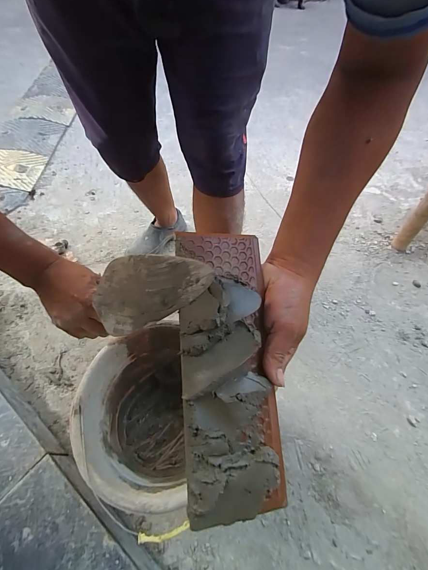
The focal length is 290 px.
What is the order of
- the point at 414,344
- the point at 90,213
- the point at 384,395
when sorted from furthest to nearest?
1. the point at 90,213
2. the point at 414,344
3. the point at 384,395

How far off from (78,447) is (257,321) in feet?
1.135

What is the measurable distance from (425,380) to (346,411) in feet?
0.859

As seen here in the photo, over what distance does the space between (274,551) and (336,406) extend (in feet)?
1.005

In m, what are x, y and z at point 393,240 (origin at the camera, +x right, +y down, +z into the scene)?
(0.656, -0.167, 1.055)

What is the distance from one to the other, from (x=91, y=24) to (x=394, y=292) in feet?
3.419

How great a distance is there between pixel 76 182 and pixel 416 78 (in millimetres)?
1235

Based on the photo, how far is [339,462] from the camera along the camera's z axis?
1.993 feet

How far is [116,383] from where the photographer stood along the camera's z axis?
565 mm

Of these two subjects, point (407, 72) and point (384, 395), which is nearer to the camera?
point (407, 72)

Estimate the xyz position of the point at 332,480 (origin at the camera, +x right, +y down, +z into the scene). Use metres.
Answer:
(0.239, 0.395, 0.593)

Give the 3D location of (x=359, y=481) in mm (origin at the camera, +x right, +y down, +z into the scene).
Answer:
(294, 395, 593)

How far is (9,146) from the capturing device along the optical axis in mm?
1233

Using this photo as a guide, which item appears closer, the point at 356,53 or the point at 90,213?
the point at 356,53

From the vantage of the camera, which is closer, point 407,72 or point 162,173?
point 407,72

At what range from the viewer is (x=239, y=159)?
544 mm

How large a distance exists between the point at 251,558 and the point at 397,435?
1.339 ft

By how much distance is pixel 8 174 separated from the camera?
3.759 feet

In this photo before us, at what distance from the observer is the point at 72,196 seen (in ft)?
3.762

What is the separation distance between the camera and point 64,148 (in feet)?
4.355

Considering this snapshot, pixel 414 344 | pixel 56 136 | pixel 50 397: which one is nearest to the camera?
pixel 50 397

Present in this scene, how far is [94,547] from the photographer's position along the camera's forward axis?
44.8cm

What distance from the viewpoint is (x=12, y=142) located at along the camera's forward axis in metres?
1.257
